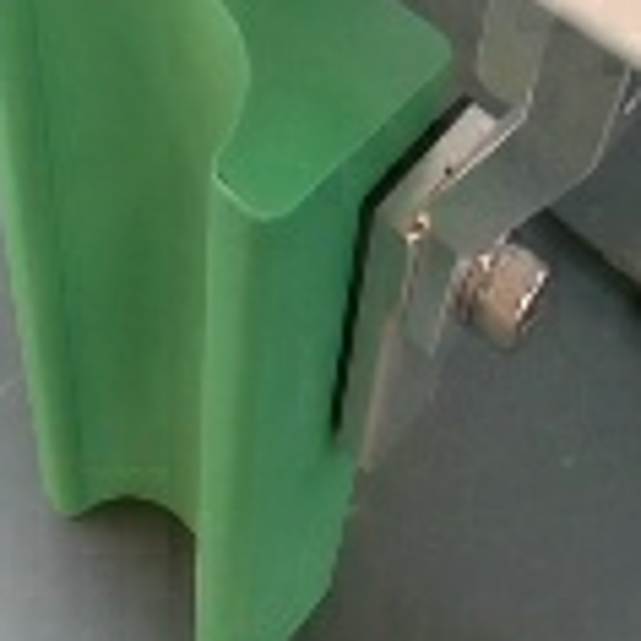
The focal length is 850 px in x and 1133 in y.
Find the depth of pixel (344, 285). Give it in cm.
Maybe 12.1cm.
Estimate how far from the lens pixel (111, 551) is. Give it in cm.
Around 17.9cm.
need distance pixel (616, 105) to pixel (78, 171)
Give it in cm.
Straight line: 8.3cm.
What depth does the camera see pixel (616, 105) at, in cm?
It's about 9.8cm away.
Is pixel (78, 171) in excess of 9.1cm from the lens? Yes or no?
yes
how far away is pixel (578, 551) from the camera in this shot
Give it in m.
I'd estimate 0.196m.
